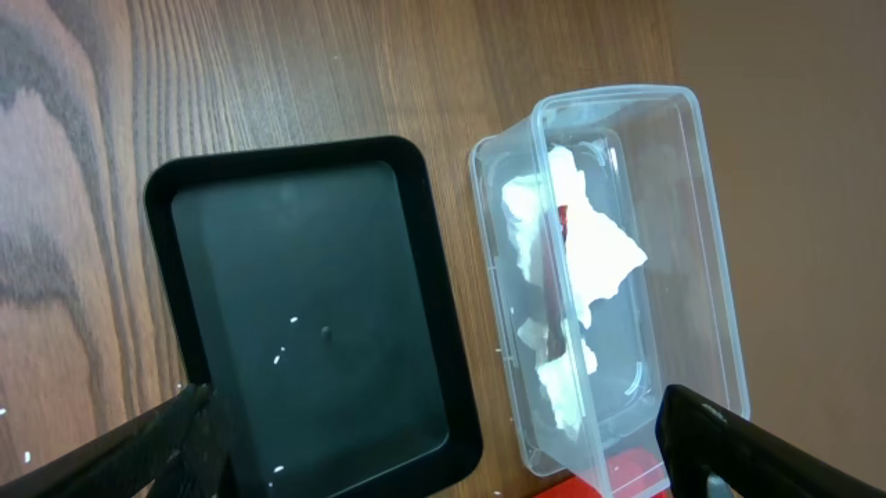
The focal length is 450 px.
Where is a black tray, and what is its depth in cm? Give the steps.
Pixel: (312, 318)
Opposite edges: (185, 353), (449, 296)
Apparent size = sqrt((449 - 185)^2 + (353 - 296)^2) = 270 px
True size: about 19.6 cm
Distance = focal length * true size / apparent size = 450 * 19.6 / 270 = 32.7 cm
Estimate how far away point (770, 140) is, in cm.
46.5
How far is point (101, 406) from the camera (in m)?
0.28
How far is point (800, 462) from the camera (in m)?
0.06
